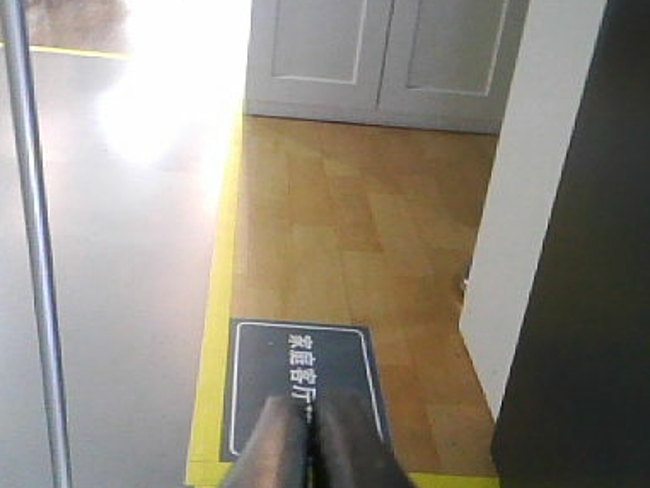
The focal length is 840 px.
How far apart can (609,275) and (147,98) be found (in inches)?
92.50

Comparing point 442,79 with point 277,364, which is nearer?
point 277,364

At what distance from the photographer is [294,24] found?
115.38 inches

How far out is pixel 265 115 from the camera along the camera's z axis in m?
3.068

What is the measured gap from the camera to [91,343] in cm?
172.3

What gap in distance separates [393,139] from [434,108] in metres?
0.241

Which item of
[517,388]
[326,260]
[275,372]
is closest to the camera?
[517,388]

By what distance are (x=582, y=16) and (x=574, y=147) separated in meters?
0.247

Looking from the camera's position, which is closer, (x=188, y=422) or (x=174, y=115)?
(x=188, y=422)

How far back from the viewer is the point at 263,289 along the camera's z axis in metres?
1.986

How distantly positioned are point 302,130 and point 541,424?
1.848m

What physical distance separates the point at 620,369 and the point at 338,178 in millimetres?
1643

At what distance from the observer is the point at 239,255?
2.120 metres

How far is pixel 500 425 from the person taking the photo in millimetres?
1465

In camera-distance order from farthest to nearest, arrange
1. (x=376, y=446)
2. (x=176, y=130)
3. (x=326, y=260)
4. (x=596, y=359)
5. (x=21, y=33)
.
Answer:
(x=176, y=130) → (x=326, y=260) → (x=596, y=359) → (x=21, y=33) → (x=376, y=446)

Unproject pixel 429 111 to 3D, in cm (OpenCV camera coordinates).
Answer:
(38.3, -48.6, 309.0)

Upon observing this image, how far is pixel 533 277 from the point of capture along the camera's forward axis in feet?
4.871

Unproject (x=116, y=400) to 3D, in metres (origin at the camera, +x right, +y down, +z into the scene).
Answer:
(-0.391, 0.294, 1.575)

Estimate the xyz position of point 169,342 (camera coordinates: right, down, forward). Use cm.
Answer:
(-32.5, 20.6, 175.3)

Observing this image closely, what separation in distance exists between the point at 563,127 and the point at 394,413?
62.5cm

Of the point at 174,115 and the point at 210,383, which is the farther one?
the point at 174,115

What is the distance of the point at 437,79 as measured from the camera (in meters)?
3.044

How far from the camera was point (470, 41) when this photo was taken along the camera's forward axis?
2.994 m
